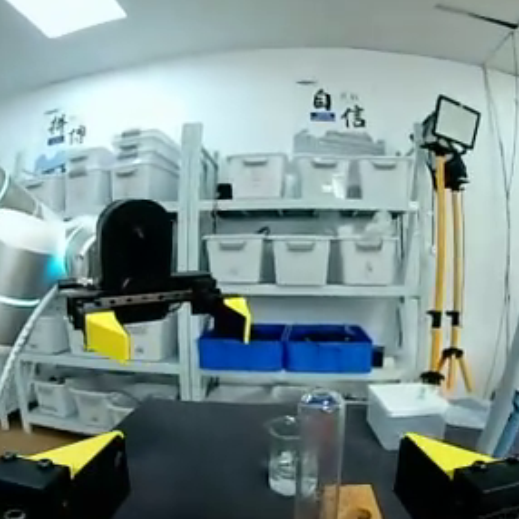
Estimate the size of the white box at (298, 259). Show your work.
Real span ≈ 25.3 cm
Opposite edges: (274, 259), (329, 259)
Span in the image = 329 − 274 = 55 px
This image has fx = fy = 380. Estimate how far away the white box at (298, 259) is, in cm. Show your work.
Distance = focal length × real span / span in the image = 380 × 25.3 / 55 = 174.8 cm
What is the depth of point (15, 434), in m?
1.992
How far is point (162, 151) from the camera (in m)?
1.963
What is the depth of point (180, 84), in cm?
235.3
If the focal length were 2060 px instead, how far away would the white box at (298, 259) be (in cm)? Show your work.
Distance = focal length × real span / span in the image = 2060 × 25.3 / 55 = 947.6 cm
